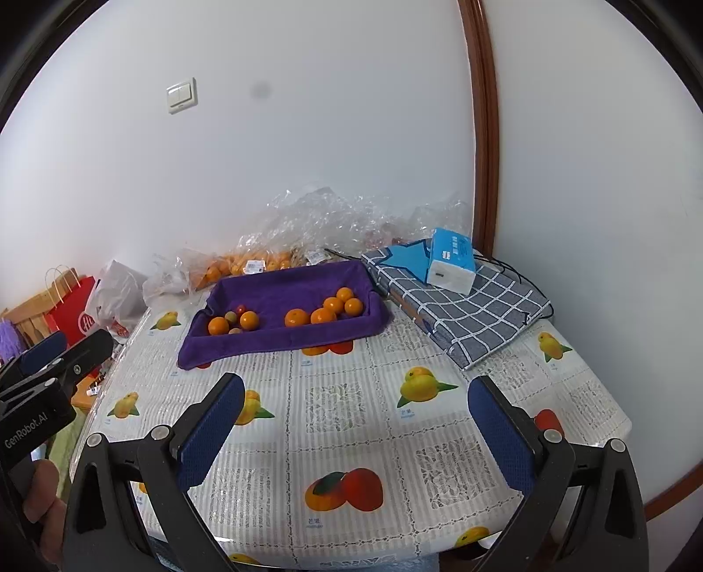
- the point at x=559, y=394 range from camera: 0.291 metres
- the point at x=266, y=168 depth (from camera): 0.611 metres
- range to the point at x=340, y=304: 0.478 metres
